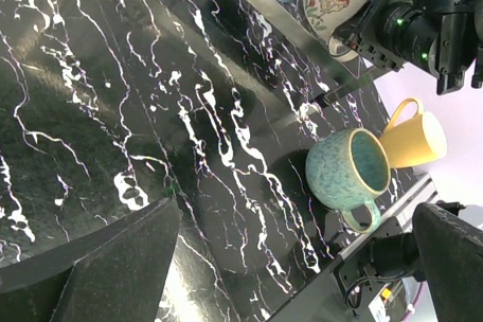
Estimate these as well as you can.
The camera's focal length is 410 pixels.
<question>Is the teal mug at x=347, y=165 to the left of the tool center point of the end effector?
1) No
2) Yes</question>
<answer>1</answer>
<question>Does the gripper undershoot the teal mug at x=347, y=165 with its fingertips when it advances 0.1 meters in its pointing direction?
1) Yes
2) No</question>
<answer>1</answer>
